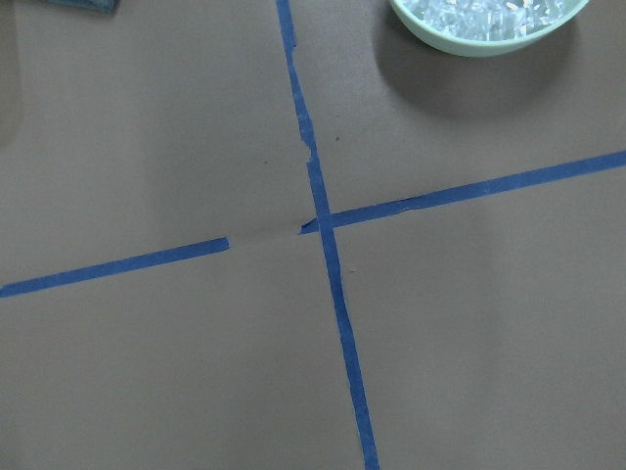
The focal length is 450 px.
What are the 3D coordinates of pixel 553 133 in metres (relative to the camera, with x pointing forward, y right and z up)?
(0.307, 0.162, 0.068)

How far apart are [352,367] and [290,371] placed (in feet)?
0.143

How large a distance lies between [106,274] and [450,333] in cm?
25.4

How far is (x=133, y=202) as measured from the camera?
342 mm

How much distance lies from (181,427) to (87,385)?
0.079 metres

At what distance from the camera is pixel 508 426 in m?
0.298

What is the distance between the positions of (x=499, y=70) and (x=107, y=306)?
331 millimetres

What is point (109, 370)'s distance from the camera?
13.23 inches

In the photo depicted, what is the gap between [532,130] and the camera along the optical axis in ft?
1.012

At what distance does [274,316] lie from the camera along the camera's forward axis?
32.3 centimetres

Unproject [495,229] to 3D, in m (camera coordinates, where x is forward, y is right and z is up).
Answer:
(0.307, 0.123, 0.003)

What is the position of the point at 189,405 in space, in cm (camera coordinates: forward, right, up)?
(32.7, -9.0, -12.4)

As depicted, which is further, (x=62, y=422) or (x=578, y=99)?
(x=62, y=422)

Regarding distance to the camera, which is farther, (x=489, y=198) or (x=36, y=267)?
(x=36, y=267)

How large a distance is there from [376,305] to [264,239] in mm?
92

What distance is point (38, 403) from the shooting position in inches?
13.44

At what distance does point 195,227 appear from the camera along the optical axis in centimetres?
33.5

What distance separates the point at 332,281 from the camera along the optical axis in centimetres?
31.9

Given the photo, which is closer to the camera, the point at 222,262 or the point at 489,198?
the point at 489,198

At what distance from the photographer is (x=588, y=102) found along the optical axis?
0.305 meters

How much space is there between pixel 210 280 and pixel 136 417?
0.375 feet
